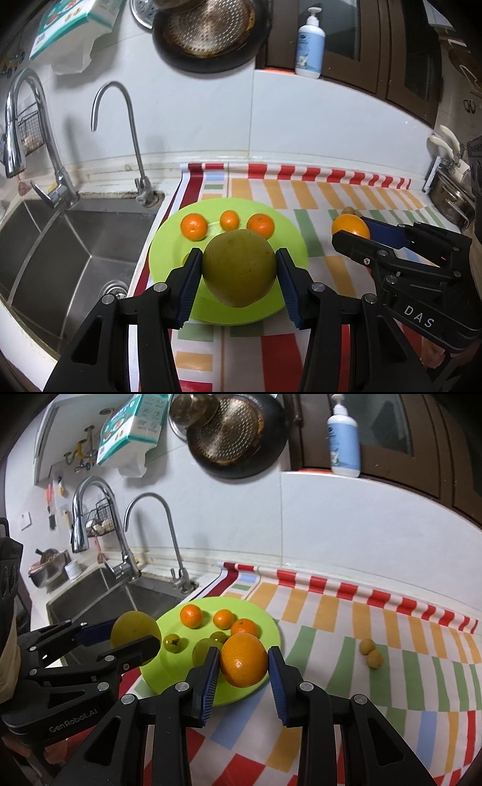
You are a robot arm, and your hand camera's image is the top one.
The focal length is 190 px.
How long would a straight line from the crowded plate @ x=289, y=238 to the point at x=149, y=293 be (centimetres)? 23
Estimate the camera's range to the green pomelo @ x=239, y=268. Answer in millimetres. 96
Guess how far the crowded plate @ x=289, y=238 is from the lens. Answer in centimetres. 27
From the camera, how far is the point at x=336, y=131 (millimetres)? 376
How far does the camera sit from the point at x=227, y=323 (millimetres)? 163
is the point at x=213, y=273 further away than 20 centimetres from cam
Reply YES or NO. NO
